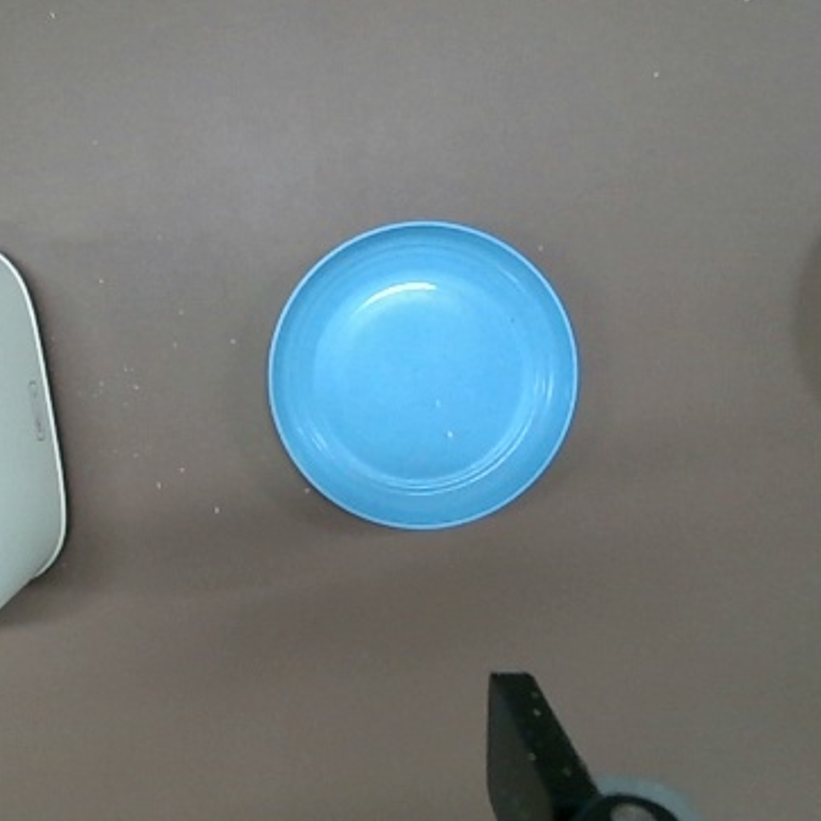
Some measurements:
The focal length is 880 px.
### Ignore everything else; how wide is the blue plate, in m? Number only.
0.20

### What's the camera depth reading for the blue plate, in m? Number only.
0.58

